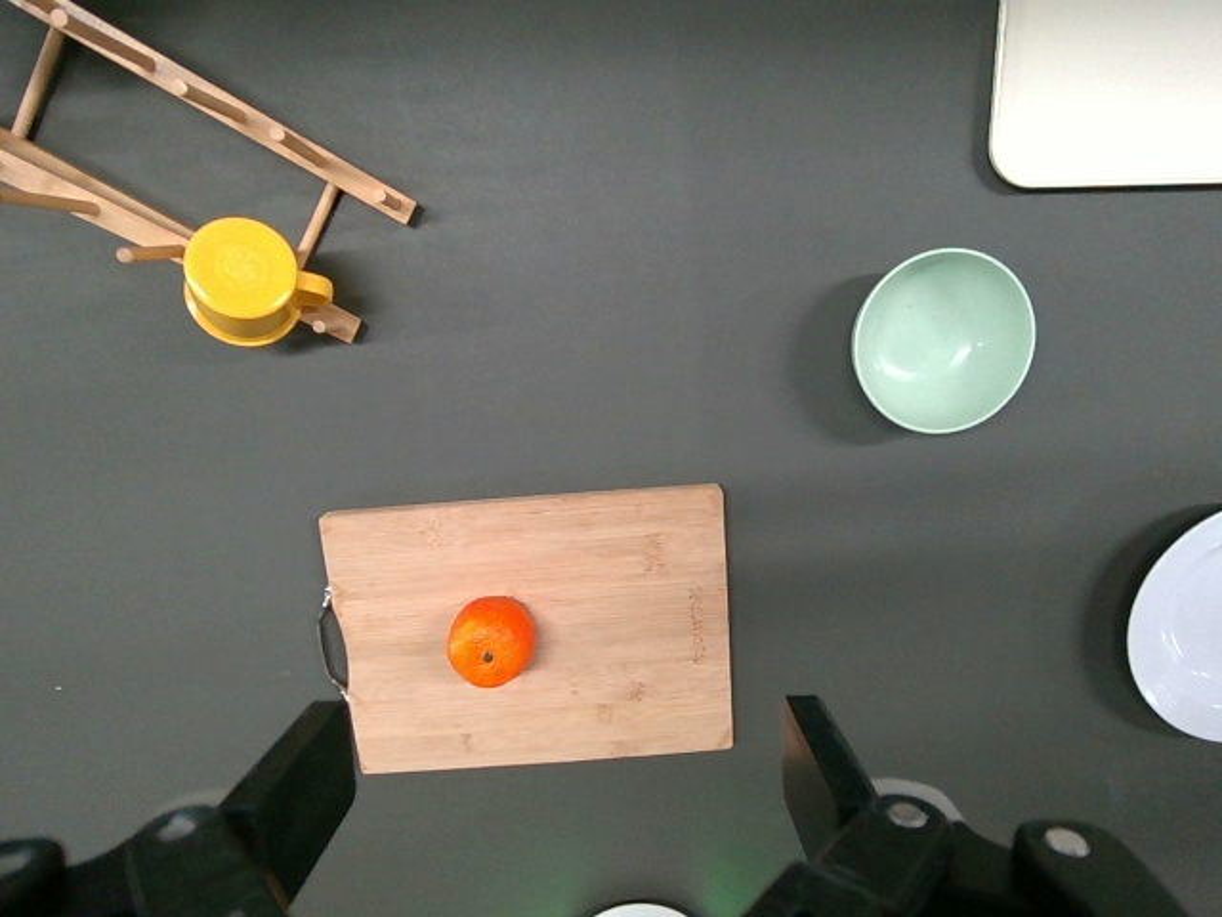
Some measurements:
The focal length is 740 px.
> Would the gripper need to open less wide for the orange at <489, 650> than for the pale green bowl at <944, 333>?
yes
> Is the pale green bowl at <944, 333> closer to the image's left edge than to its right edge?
no
